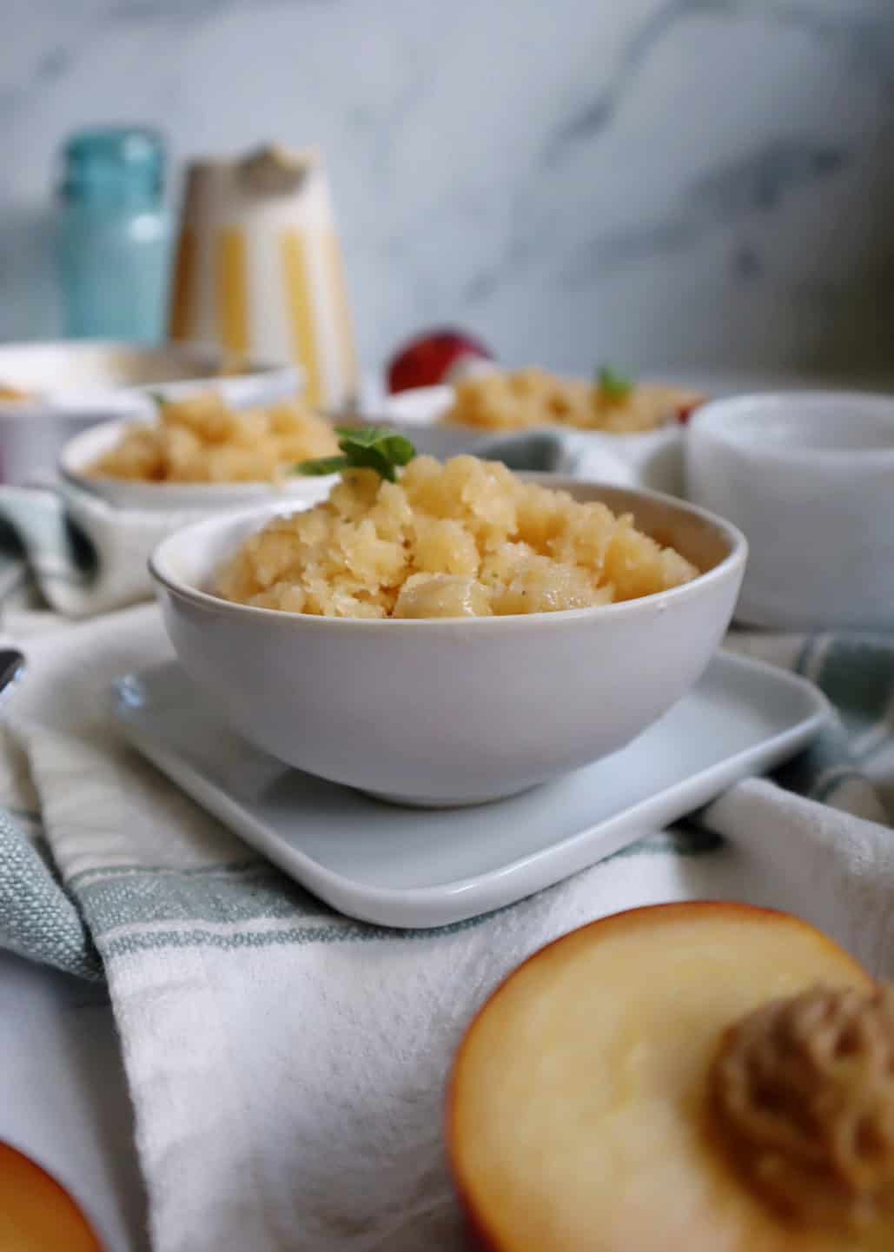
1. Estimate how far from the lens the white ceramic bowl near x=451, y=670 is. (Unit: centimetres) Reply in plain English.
The picture puts the white ceramic bowl near x=451, y=670 at a depth of 40.5 centimeters.
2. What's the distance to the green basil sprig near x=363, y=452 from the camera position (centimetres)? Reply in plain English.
From where the picture was taken, the green basil sprig near x=363, y=452 is about 46.1 centimeters away.
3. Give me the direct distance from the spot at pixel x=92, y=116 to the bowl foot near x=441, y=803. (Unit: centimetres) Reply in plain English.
Taking depth into account, the spot at pixel x=92, y=116 and the bowl foot near x=441, y=803 are 72.3 centimeters apart.
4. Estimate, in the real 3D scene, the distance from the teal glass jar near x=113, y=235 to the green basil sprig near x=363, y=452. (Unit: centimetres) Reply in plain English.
The distance of the teal glass jar near x=113, y=235 from the green basil sprig near x=363, y=452 is about 57.0 centimeters.
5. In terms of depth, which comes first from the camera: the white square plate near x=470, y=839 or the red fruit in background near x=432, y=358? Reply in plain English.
Between the white square plate near x=470, y=839 and the red fruit in background near x=432, y=358, the one closer to the camera is the white square plate.
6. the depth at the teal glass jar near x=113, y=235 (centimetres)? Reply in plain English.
The depth at the teal glass jar near x=113, y=235 is 98.5 centimeters.
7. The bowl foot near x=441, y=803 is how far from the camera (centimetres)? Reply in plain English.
The bowl foot near x=441, y=803 appears at a camera distance of 44.5 centimeters.
